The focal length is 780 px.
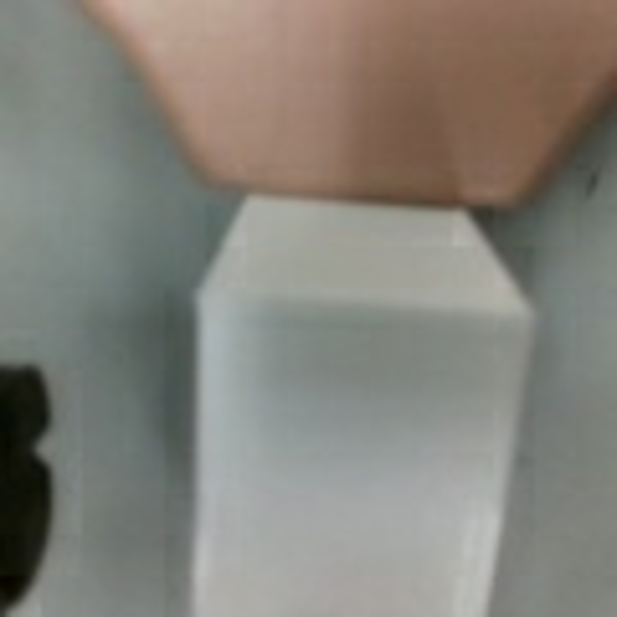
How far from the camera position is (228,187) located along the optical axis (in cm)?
6.8

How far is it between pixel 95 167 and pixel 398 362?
53 millimetres

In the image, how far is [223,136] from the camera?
0.064 m

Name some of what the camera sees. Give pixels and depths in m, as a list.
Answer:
- white handle (362,424): 0.045 m

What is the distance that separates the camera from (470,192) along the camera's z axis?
6.6 centimetres

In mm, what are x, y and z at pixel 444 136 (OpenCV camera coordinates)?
(9, -16, 64)

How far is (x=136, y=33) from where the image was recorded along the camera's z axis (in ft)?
0.204

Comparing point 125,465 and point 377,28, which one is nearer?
point 377,28

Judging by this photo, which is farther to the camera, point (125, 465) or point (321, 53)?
point (125, 465)

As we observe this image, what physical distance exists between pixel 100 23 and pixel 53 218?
0.094ft

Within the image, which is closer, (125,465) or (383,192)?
(383,192)

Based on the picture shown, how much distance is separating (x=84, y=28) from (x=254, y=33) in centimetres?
2.6

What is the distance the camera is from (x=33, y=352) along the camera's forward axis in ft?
0.298

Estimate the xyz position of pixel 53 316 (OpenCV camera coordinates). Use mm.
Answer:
(-32, -2, 89)

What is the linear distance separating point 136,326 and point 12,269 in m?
0.015

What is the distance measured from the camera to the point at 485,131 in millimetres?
64

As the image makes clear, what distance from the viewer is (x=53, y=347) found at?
0.297 feet

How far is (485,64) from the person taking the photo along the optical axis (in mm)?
62
